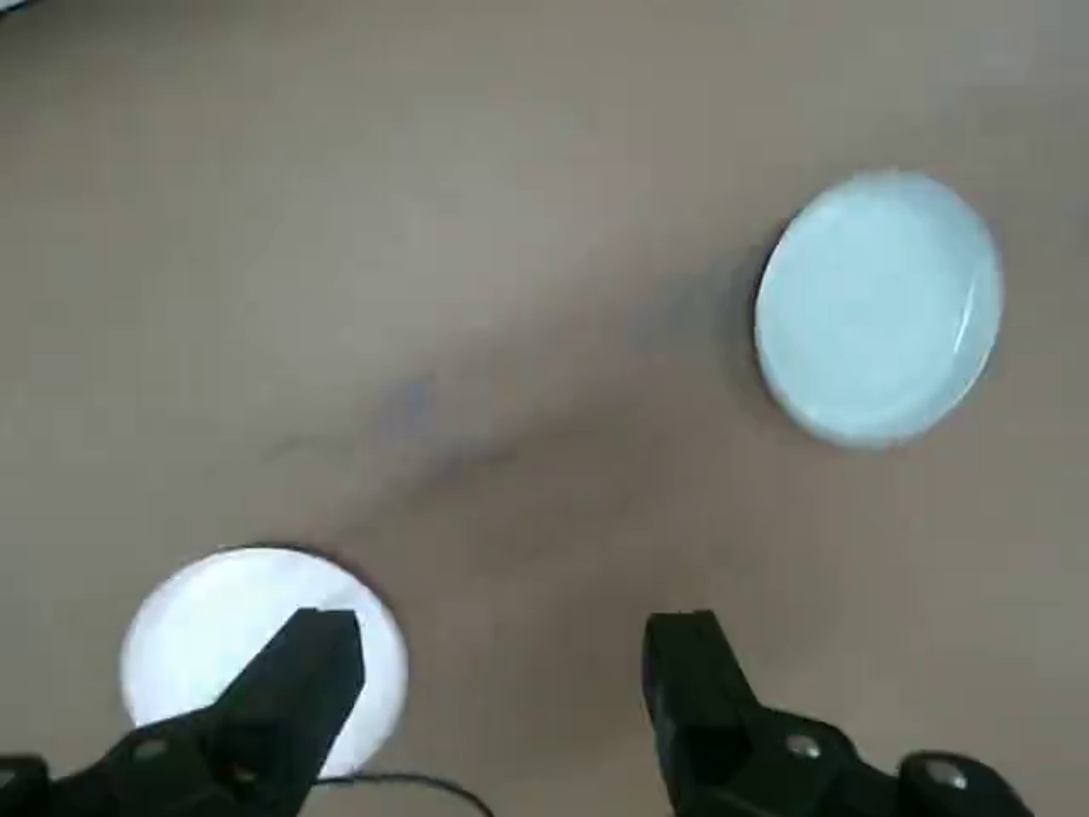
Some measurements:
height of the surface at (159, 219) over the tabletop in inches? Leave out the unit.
0.0
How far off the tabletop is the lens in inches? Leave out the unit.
17.9
